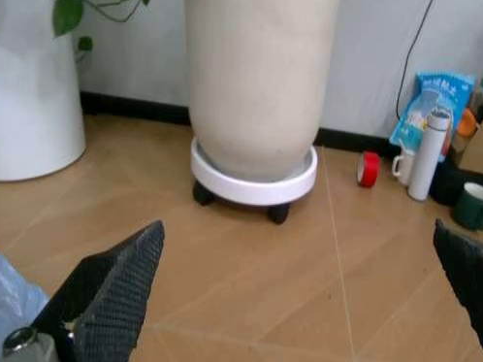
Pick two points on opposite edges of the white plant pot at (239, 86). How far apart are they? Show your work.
Actual size ≈ 35.4 cm
Edges: (189, 86), (325, 86)
Apparent size = 325 − 189 = 136 px
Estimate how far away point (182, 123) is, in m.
1.331
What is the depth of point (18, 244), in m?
0.760
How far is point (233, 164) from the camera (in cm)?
83.3
